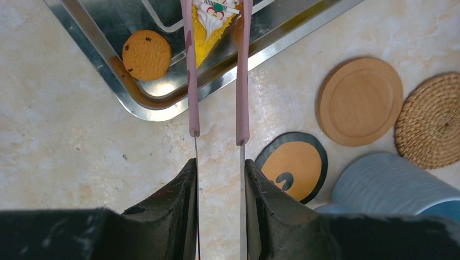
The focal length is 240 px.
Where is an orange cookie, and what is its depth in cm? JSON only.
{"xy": [146, 46], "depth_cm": 20.0}
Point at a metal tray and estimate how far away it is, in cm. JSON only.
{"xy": [100, 21], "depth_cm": 19.9}
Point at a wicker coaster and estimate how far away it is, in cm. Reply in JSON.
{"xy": [427, 128], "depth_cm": 25.0}
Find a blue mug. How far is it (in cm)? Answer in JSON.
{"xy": [384, 186], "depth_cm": 21.0}
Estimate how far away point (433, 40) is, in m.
0.231
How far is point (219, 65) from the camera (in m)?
0.217
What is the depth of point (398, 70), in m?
0.235
